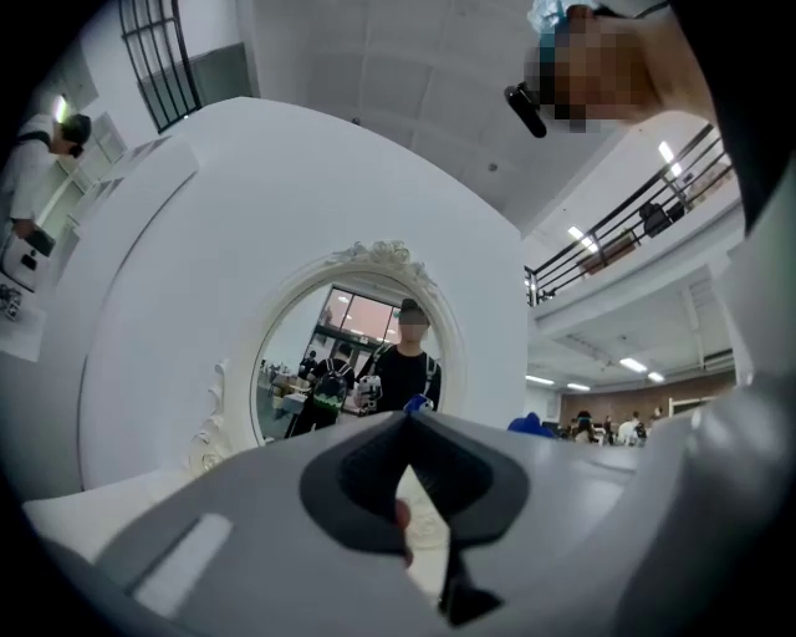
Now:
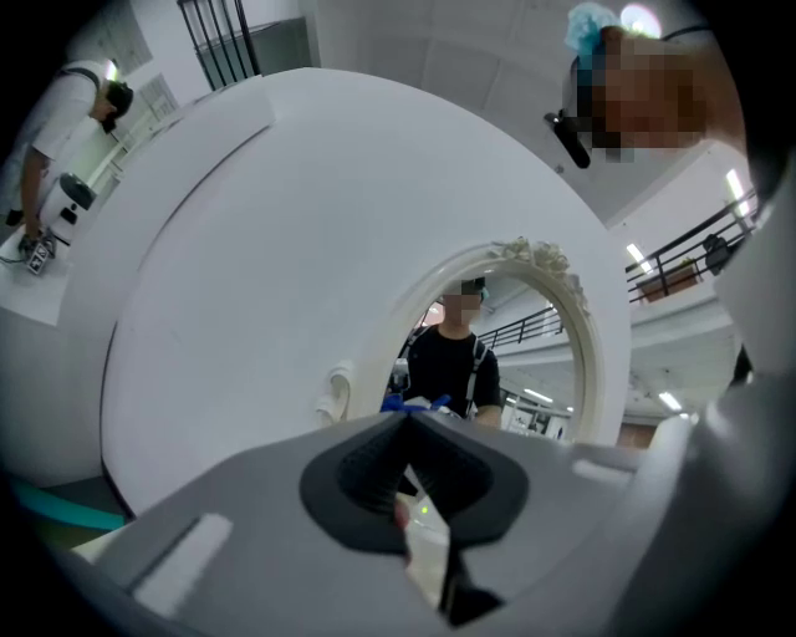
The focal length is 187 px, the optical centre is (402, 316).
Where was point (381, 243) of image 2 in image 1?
[253, 269]
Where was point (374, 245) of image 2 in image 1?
[249, 272]
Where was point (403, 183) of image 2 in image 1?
[279, 216]
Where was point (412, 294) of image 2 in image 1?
[263, 303]
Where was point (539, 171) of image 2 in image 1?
[422, 174]
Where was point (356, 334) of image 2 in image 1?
[233, 337]
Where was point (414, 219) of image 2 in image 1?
[280, 246]
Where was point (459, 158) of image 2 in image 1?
[336, 181]
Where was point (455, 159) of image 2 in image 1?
[332, 183]
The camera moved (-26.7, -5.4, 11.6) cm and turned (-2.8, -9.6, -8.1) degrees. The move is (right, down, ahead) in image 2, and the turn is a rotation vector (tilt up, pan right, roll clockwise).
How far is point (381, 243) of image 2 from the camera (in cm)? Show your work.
In image 1: (253, 269)
Lens distortion: too large to triangulate
Estimated depth ≈ 36.8 cm
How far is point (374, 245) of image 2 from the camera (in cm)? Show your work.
In image 1: (249, 272)
Lens distortion: too large to triangulate
Estimated depth ≈ 36.6 cm
